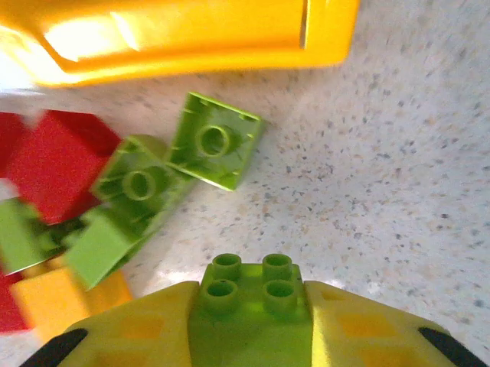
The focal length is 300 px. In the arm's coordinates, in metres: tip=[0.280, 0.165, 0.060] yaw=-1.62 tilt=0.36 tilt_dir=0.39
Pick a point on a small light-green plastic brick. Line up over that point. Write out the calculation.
Small light-green plastic brick: at (249, 297)
Where the gripper would land: (250, 297)
Offset right in the picture ≈ 0.001 m
Offset up in the picture ≈ 0.005 m
Picture right, in the arm's axes = (cos(yaw), sin(yaw)) = (cos(-1.62), sin(-1.62)) = (-0.049, -0.999)
Picture up, in the arm's axes = (-sin(yaw), cos(yaw)) = (0.999, -0.049)
Move = offset right * picture right + offset up * picture up = 0.001 * (-0.049, -0.999) + 0.005 * (0.999, -0.049) = (0.005, -0.001) m
Goal = tip + move = (0.280, 0.165) + (0.005, -0.001) = (0.285, 0.164) m
Length of the move = sqrt(0.005^2 + (-0.001)^2) = 0.005 m
Already lined up (within 0.02 m)? 0.005 < 0.02, so yes
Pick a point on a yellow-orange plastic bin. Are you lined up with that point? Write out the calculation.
Yellow-orange plastic bin: at (191, 39)
Where the gripper would land: (250, 297)
Offset right in the picture ≈ -0.022 m
Offset up in the picture ≈ 0.083 m
Picture right, in the arm's axes = (cos(yaw), sin(yaw)) = (cos(-1.62), sin(-1.62)) = (-0.049, -0.999)
Picture up, in the arm's axes = (-sin(yaw), cos(yaw)) = (0.999, -0.049)
Move = offset right * picture right + offset up * picture up = -0.022 * (-0.049, -0.999) + 0.083 * (0.999, -0.049) = (0.084, 0.018) m
Goal = tip + move = (0.280, 0.165) + (0.084, 0.018) = (0.364, 0.183) m
Length of the move = sqrt(0.084^2 + 0.018^2) = 0.086 m
Lined up (within 0.02 m)? 0.086 >= 0.02, so no
